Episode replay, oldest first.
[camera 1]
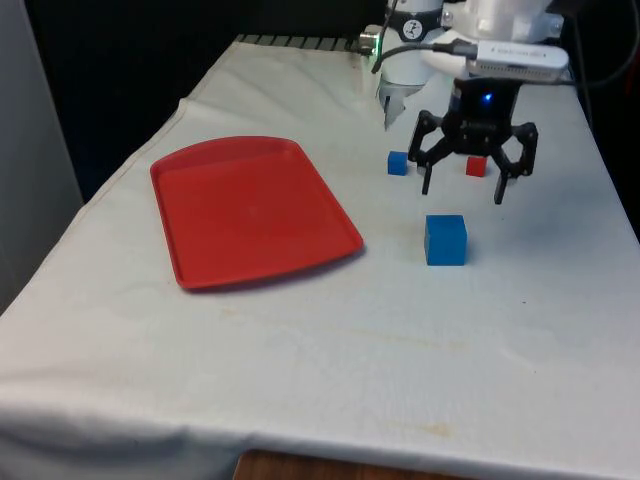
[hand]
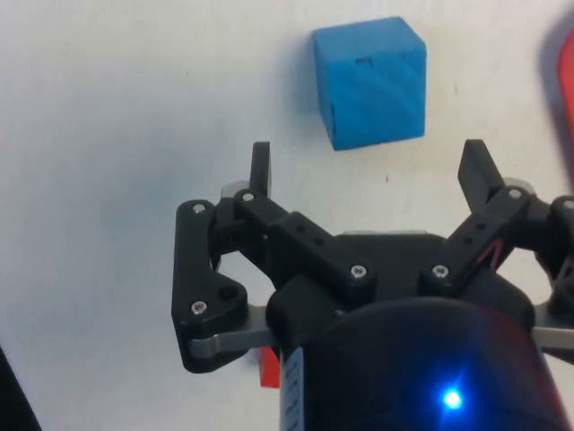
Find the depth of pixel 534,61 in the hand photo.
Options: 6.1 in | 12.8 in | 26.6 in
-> 12.8 in
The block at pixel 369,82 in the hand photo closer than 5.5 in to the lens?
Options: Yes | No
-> No
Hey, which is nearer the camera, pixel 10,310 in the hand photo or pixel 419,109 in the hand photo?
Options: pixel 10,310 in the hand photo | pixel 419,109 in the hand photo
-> pixel 419,109 in the hand photo
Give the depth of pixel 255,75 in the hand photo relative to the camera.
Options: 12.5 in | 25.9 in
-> 12.5 in
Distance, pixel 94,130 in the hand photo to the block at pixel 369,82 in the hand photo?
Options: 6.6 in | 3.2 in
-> 6.6 in
